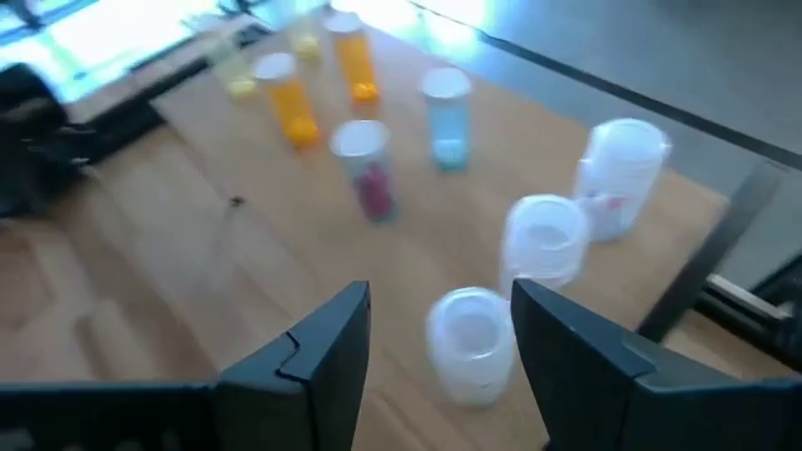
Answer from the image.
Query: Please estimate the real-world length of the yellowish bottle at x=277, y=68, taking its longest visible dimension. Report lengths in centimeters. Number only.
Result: 6.5
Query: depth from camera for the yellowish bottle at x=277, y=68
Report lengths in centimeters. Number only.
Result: 25.1
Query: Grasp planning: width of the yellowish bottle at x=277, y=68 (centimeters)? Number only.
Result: 2.4
